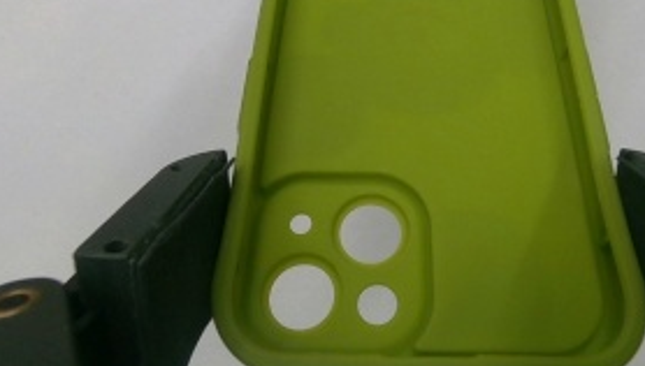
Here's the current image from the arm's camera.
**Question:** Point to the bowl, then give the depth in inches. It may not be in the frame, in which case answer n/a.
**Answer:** n/a

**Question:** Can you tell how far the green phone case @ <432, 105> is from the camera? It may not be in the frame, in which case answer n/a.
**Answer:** 3.9 inches

